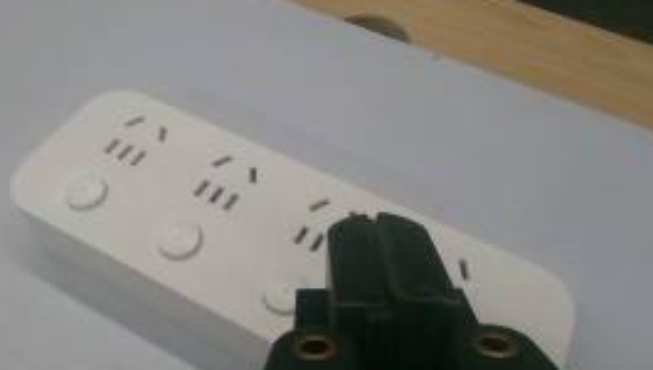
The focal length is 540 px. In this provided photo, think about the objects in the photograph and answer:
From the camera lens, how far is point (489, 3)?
0.349m

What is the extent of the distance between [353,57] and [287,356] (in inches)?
9.31

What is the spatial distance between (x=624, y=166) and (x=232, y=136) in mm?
181

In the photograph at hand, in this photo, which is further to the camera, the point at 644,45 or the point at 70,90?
the point at 644,45

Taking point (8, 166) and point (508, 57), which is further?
point (508, 57)

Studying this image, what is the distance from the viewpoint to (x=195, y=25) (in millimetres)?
297

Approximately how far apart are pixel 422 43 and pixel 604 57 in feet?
0.359

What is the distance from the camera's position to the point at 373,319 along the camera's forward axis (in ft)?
0.242

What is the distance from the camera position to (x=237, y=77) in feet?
0.902

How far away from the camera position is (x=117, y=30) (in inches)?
11.53

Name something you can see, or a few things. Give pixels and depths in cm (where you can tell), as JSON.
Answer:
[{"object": "round button", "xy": [284, 294]}, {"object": "power strip", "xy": [163, 198], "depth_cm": 19.1}]

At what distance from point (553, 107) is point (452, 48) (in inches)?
2.95

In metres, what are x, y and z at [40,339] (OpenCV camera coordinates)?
(-0.105, 0.057, 0.190)

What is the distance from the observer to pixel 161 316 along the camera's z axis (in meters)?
0.197

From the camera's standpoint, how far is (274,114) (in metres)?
0.262

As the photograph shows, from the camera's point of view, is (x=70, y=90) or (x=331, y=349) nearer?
(x=331, y=349)

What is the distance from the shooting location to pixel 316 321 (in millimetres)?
82

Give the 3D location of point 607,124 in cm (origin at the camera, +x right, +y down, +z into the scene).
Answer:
(13.8, -2.9, 26.9)
